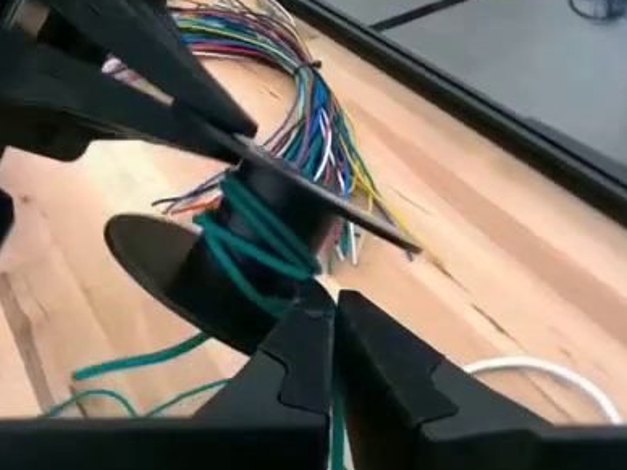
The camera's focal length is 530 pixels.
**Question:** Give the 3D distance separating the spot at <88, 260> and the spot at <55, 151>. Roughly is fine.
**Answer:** It's about 188 millimetres.

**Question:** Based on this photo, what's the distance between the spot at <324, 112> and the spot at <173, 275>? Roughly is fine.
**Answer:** My estimate is 308 millimetres.

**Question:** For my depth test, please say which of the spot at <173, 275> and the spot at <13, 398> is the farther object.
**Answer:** That's the spot at <13, 398>.

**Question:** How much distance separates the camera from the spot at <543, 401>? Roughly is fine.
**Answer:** 276 millimetres or so.

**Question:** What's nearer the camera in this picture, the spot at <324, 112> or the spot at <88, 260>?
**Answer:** The spot at <88, 260> is nearer.

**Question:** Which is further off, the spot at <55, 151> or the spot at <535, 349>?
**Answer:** The farther one is the spot at <535, 349>.

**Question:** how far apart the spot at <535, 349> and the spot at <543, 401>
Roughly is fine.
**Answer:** Close to 30 millimetres.

